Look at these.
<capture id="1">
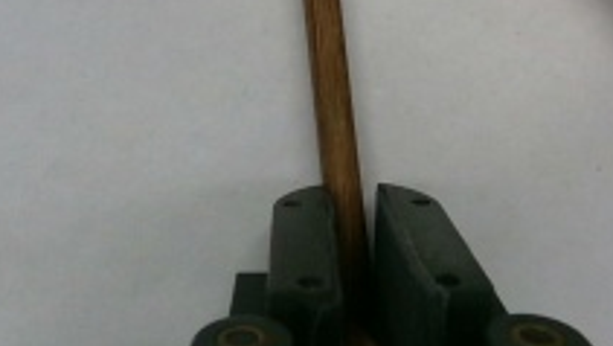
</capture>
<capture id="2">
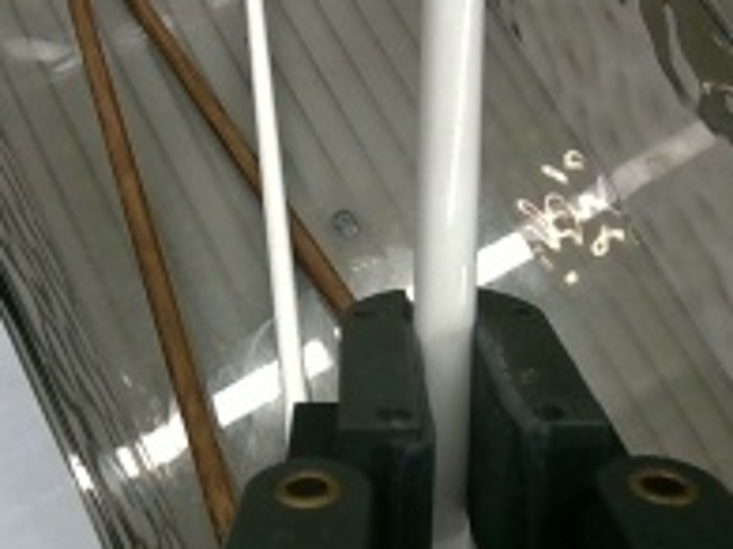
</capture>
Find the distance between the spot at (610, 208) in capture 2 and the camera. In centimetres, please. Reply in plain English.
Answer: Looking through the camera, the spot at (610, 208) in capture 2 is about 23.5 cm away.
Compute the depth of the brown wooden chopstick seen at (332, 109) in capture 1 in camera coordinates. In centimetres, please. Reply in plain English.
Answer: The depth of the brown wooden chopstick seen at (332, 109) in capture 1 is 10.9 cm.
